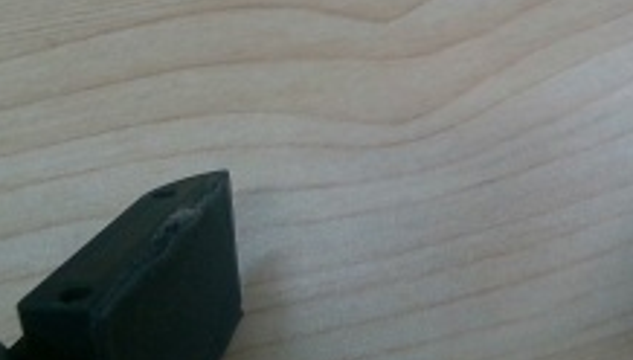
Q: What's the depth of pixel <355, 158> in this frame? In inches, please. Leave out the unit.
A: 4.6
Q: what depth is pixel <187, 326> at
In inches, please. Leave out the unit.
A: 3.1
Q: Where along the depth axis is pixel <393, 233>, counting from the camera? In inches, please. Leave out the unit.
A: 4.3
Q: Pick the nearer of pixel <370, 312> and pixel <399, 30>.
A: pixel <370, 312>
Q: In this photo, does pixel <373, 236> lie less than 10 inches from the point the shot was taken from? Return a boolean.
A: True
